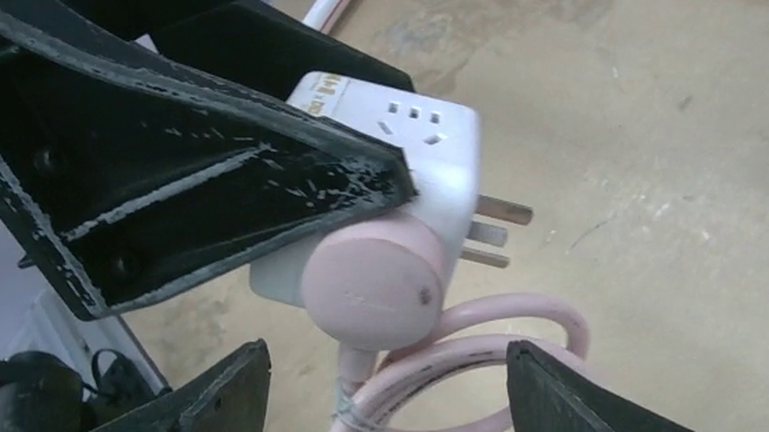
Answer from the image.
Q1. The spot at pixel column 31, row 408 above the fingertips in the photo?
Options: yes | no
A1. no

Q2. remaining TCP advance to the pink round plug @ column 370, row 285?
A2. 1.2 cm

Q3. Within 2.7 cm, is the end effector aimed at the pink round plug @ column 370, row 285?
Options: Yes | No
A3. Yes

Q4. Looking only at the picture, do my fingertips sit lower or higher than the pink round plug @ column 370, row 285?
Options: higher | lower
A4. lower

